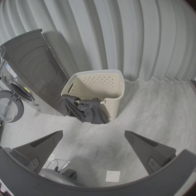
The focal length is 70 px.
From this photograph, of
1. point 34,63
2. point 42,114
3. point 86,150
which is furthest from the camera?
point 42,114

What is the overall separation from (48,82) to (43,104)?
0.639 ft

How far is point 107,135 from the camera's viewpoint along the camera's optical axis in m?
0.508

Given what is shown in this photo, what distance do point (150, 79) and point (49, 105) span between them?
1.229 metres

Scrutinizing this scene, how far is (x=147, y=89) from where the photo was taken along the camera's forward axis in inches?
27.86

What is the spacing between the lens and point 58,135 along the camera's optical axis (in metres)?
0.080

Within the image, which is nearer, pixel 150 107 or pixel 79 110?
pixel 79 110

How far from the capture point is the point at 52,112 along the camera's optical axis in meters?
0.632

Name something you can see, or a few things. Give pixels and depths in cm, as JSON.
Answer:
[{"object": "black clothes", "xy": [86, 111], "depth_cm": 36.5}, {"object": "washing machine", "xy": [33, 68], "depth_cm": 31.3}, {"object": "laundry basket", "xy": [97, 73], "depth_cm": 48.4}]

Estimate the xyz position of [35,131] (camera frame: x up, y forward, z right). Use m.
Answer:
(-0.476, 0.617, -0.863)

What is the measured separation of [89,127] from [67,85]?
41.5 centimetres

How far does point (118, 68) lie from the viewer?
695 millimetres

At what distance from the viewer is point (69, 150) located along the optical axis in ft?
1.523

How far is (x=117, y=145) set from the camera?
446 mm

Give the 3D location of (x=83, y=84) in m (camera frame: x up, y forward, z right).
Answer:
(0.125, 0.595, -0.136)

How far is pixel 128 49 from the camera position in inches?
20.59

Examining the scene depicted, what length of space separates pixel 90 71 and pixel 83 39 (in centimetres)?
38.1

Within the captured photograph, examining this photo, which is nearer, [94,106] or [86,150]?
[94,106]
